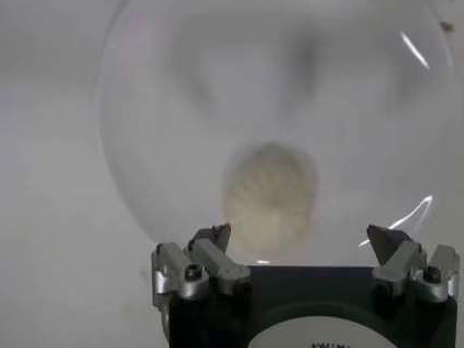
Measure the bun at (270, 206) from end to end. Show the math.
Actual size ≈ 8.9 cm
Edge pixels: (247, 159), (290, 245)
Size in the image = √((290 − 247)² + (245 − 159)²) = 96 px
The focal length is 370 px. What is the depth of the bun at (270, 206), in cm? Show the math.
Distance from the camera = focal length × actual size / size in the image = 370 × 8.9 / 96 = 34.3 cm
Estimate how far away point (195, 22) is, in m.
0.309
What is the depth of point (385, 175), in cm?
34.9
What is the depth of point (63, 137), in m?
0.309
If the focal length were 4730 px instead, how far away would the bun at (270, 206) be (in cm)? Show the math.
Distance from the camera = focal length × actual size / size in the image = 4730 × 8.9 / 96 = 438.5 cm
